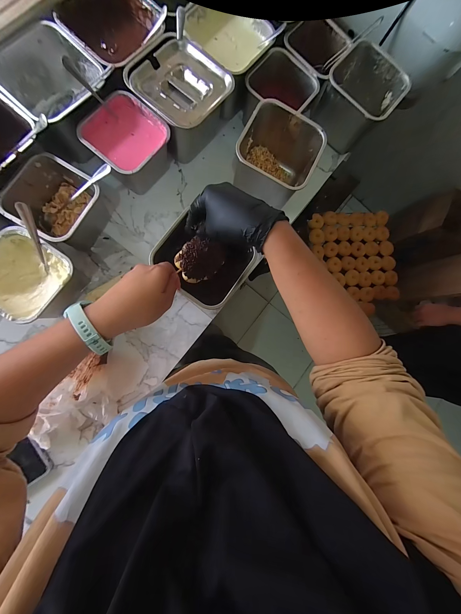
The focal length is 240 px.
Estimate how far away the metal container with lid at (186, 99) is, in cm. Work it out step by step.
Edge pixels: (151, 53), (213, 138)
True size ~ 19.7 cm
Apparent size = sqrt((213 - 151)**2 + (138 - 53)**2) = 105 px
Distance = focal length * true size / apparent size = 240 * 19.7 / 105 = 45.0 cm
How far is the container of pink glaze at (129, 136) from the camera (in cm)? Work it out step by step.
Edge pixels: (98, 107), (164, 173)
True size ~ 16.9 cm
Apparent size = sqrt((164 - 98)**2 + (173 - 107)**2) = 93 px
Distance = focal length * true size / apparent size = 240 * 16.9 / 93 = 43.6 cm
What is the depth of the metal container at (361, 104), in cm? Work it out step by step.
Edge pixels: (328, 144), (402, 69)
True size ~ 21.8 cm
Apparent size = sqrt((402 - 328)**2 + (144 - 69)**2) = 105 px
Distance = focal length * true size / apparent size = 240 * 21.8 / 105 = 49.8 cm
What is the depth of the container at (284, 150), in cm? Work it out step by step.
Edge pixels: (298, 112), (253, 196)
True size ~ 18.4 cm
Apparent size = sqrt((298 - 253)**2 + (196 - 112)**2) = 95 px
Distance = focal length * true size / apparent size = 240 * 18.4 / 95 = 46.5 cm
